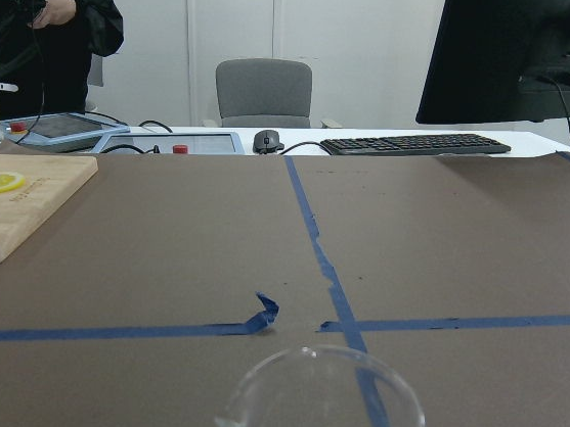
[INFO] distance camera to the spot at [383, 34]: 2.48 meters.
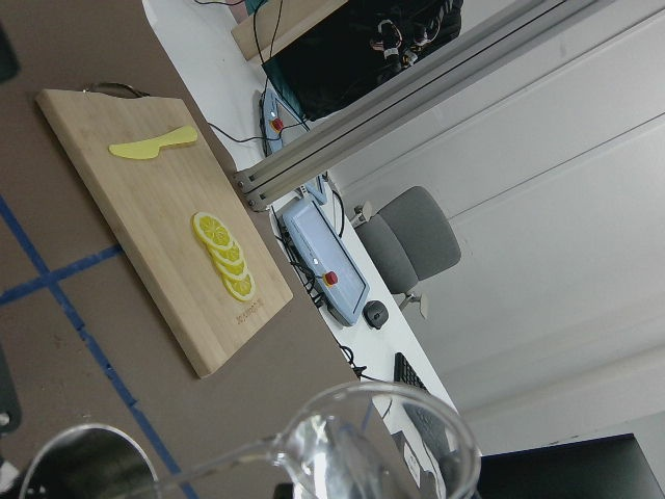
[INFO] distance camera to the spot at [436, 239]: 2.29 meters.
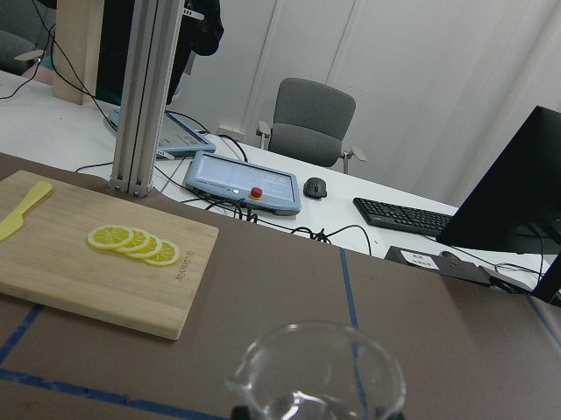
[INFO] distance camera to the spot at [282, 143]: 2.16 meters.
